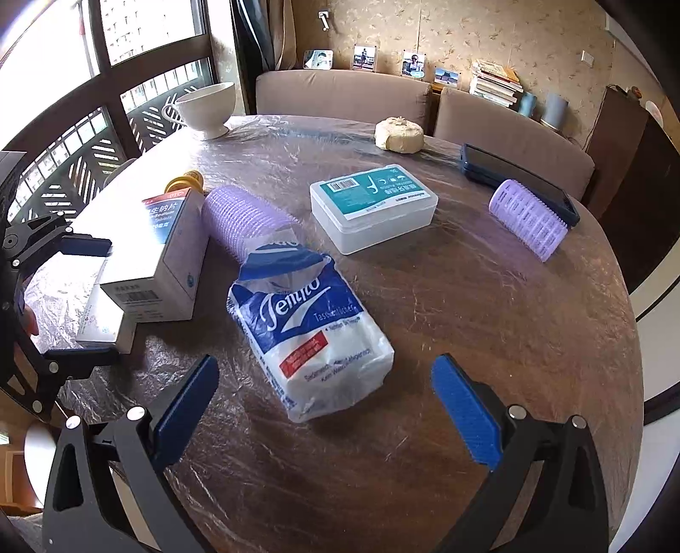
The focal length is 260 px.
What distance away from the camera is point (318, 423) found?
0.12 metres

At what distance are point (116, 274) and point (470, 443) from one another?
184 mm

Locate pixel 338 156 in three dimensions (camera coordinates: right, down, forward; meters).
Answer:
(0.009, -0.141, 0.256)

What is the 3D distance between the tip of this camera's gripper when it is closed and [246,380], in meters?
0.05

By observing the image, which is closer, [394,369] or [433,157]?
[394,369]

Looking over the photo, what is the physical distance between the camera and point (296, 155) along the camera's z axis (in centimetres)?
26.0

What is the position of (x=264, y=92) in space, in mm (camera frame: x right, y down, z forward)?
(-365, -1090, 1136)

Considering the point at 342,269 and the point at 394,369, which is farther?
the point at 342,269

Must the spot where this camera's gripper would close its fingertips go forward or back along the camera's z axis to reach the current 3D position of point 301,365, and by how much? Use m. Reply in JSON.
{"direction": "back", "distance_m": 0.023}

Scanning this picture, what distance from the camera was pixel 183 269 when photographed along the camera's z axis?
0.14 metres

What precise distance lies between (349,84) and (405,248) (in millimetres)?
1248

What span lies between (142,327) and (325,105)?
135.7 cm

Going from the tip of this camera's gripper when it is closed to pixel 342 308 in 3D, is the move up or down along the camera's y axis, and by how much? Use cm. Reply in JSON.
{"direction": "up", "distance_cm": 2.8}

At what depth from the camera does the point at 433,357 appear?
0.444 feet

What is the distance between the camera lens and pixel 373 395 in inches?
4.94

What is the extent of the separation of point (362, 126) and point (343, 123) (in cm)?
2.8

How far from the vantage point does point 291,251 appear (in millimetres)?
134

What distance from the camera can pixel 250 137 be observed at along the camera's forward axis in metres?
0.30

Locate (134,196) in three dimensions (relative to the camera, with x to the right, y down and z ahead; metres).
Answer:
(-0.236, -0.112, 0.241)

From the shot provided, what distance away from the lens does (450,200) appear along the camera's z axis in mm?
214

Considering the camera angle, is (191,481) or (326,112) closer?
(191,481)

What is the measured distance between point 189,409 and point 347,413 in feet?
0.24

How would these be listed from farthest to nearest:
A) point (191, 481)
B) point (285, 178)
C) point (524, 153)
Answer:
point (524, 153), point (285, 178), point (191, 481)

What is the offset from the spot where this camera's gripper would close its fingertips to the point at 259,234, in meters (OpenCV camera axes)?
(-0.041, -0.068, 0.015)

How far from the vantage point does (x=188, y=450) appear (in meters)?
0.11

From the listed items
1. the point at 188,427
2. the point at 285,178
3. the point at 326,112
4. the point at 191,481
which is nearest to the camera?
the point at 188,427

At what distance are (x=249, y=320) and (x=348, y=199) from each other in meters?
0.10
